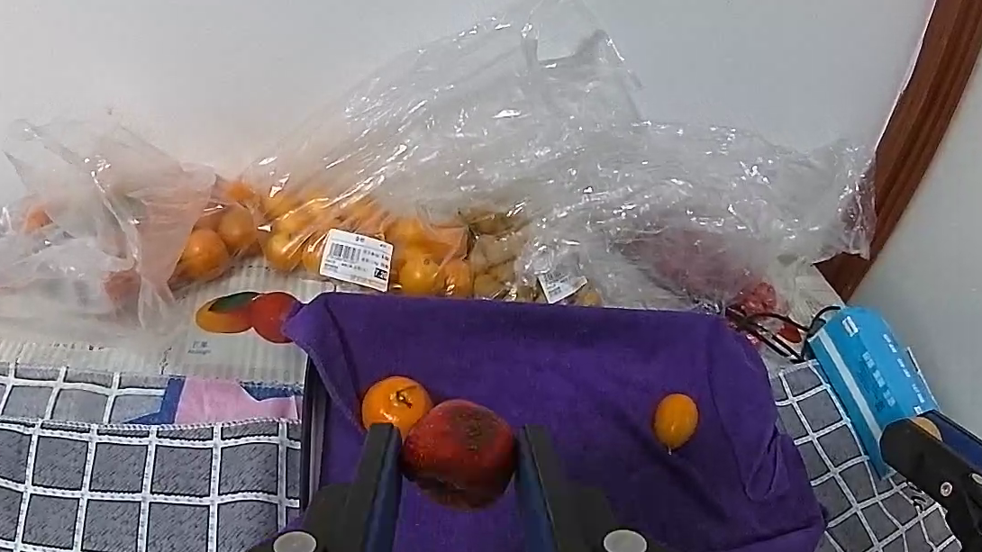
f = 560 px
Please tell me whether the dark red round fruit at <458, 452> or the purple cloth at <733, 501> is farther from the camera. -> the purple cloth
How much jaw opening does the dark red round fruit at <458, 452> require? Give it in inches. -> 0.9 inches
